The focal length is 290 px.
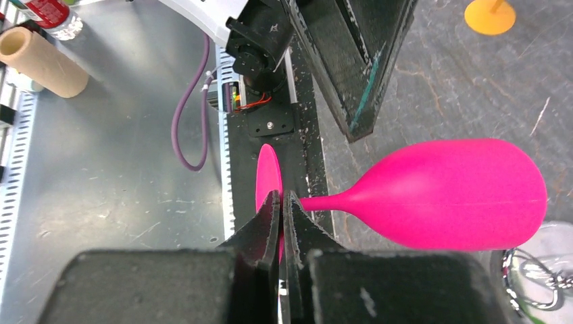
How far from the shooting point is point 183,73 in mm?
505

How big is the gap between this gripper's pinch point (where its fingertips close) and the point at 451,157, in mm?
110

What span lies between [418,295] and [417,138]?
43.4 centimetres

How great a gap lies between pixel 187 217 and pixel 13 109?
0.397 meters

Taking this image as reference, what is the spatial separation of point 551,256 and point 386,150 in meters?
0.230

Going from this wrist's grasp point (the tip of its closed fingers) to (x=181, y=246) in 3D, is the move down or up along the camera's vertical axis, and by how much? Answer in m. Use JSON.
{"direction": "down", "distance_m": 0.101}

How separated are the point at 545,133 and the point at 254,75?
412 millimetres

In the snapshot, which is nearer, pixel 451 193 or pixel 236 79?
pixel 451 193

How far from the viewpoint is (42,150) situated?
19.32 inches

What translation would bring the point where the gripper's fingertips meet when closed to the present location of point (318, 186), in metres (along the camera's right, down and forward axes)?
(0.049, 0.017, 0.273)

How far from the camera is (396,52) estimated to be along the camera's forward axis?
141mm

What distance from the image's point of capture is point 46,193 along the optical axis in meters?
0.465

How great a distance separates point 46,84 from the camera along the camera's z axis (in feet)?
1.558

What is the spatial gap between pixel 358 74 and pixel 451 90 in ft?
1.217

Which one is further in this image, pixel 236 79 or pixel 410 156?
pixel 236 79

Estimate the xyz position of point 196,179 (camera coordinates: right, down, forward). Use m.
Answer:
(-0.134, 0.024, 0.442)

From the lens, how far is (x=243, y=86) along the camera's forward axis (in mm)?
482

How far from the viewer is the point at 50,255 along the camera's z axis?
432 millimetres

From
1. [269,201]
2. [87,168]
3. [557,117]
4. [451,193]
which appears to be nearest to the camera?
[269,201]

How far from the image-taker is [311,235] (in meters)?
0.088

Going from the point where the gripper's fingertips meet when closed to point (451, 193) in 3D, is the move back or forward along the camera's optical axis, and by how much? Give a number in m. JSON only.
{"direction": "forward", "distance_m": 0.019}

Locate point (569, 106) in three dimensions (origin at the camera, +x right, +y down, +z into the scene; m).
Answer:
(0.403, -0.080, 0.411)

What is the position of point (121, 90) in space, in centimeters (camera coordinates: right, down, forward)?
(-28.7, -12.9, 51.0)

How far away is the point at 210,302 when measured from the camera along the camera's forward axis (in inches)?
1.21

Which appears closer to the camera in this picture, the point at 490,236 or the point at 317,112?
the point at 490,236

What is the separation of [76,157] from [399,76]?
0.541 metres

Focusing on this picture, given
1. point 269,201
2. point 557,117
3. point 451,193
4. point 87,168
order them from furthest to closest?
point 87,168 > point 557,117 > point 451,193 > point 269,201
